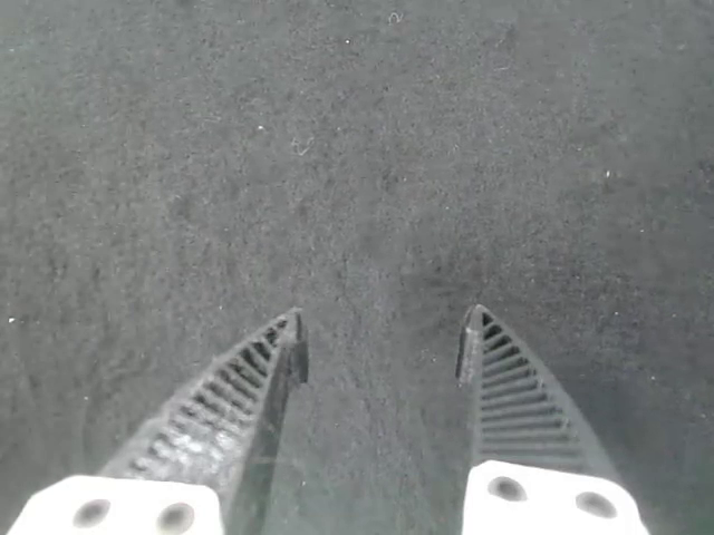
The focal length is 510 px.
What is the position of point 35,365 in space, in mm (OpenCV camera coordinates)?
(-119, 40, 192)

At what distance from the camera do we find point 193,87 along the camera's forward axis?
0.20 m

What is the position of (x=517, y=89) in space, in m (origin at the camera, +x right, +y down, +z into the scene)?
(0.058, -0.060, 0.178)

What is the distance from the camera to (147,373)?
0.598ft

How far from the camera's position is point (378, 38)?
0.19 metres

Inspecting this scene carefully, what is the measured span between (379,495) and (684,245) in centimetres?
12.2

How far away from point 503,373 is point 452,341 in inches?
2.24

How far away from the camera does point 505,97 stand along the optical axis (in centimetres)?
17.8

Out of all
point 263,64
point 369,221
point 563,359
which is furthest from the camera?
point 263,64

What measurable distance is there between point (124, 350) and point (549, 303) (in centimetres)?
14.9

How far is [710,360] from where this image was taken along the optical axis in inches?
5.84

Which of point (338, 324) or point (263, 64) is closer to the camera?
point (338, 324)

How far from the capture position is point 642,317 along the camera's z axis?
15.4 centimetres

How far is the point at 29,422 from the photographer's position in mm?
187

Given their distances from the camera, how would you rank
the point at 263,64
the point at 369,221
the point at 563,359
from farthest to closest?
the point at 263,64 > the point at 369,221 > the point at 563,359

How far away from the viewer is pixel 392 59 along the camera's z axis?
19.0cm

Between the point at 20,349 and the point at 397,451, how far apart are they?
148 millimetres

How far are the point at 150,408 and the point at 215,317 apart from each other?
39mm

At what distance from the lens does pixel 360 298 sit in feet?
0.57

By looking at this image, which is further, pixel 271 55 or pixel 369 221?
pixel 271 55

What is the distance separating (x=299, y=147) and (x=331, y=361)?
80mm

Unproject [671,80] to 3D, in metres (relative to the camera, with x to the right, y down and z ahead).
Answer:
(0.106, -0.060, 0.168)

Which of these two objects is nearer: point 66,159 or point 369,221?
point 369,221
